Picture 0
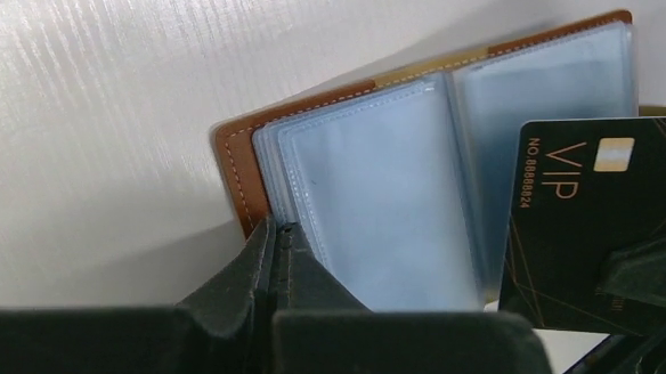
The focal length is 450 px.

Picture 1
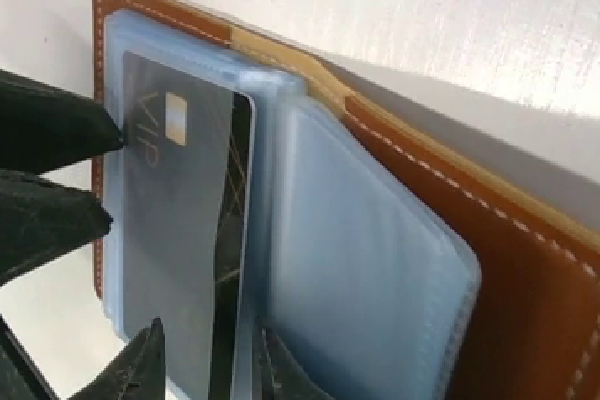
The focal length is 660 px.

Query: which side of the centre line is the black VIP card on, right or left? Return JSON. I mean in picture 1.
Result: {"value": "left"}
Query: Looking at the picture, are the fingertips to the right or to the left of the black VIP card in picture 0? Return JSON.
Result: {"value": "left"}
